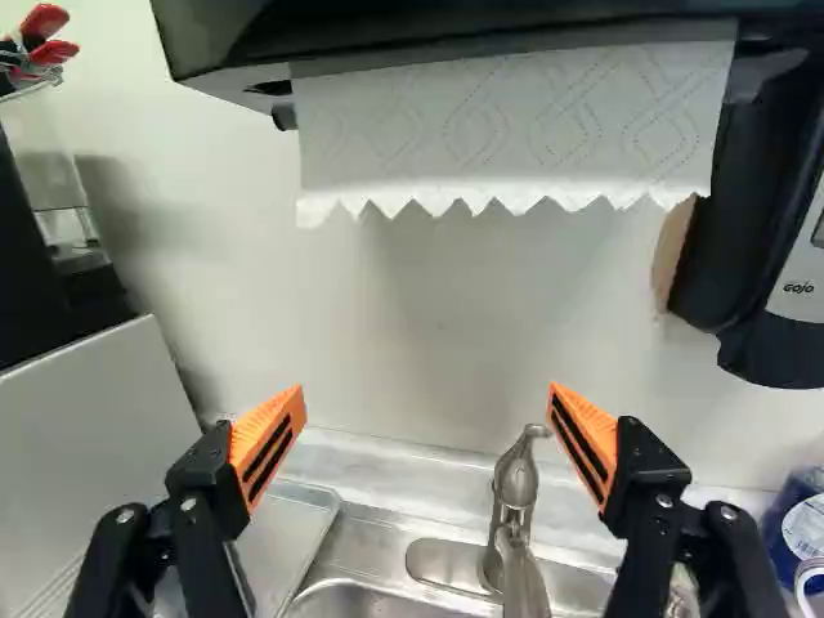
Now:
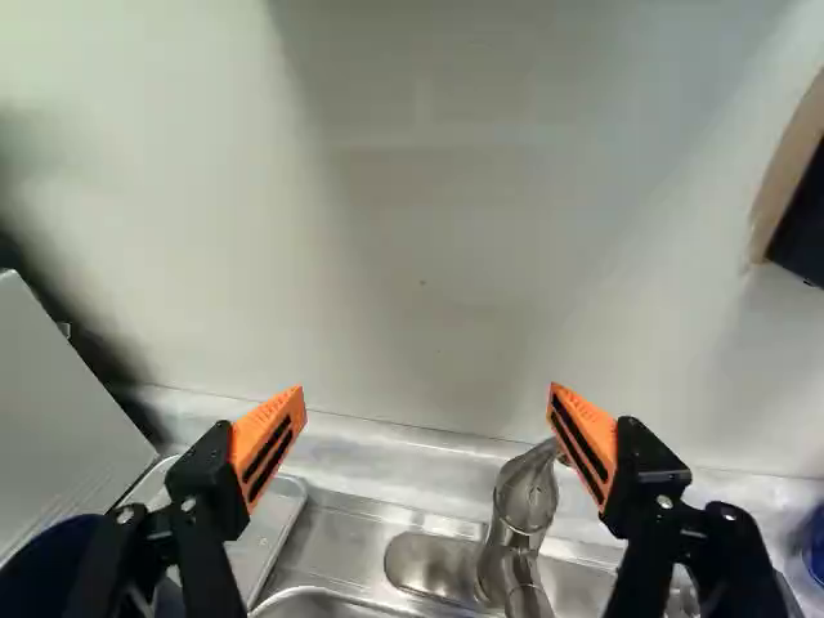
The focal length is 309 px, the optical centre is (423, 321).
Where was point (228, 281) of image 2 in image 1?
[299, 327]
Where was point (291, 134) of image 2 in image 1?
[359, 235]
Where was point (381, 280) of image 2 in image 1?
[410, 326]
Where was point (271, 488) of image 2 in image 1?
[309, 501]
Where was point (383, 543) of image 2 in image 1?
[404, 547]
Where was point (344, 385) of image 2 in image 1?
[376, 409]
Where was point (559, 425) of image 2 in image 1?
on the gripper
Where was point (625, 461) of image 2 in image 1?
on the gripper
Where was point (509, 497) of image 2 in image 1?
[503, 482]
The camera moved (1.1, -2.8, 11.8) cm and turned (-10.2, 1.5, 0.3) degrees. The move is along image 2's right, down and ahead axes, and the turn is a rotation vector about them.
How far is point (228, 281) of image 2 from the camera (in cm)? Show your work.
In image 1: (299, 327)
Lens distortion: small
Corrected for the turn = (299, 327) rotated by (10.2, -1.5, -0.3) degrees = (288, 272)
Parallax in x = 288 - 228 = 60 px
Pixels from centre = 288 - 423 = -135 px
Depth = (focal length × move right - pixels from centre × move ahead) / parallax = (309 × 1.1 - (-135) × 11.8) / 60 = (339.9 - (-1593)) / 60 = 1932.9 / 60 = 32.2 cm
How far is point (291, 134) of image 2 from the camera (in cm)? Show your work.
In image 1: (359, 235)
Lens distortion: small
Corrected for the turn = (359, 235) rotated by (10.2, -1.5, -0.3) degrees = (345, 172)
Parallax in x = 345 - 291 = 54 px
Pixels from centre = 345 - 423 = -78 px
Depth = (focal length × move right - pixels from centre × move ahead) / parallax = (309 × 1.1 - (-78) × 11.8) / 54 = (339.9 - (-920.4)) / 54 = 1260.3 / 54 = 23.3 cm
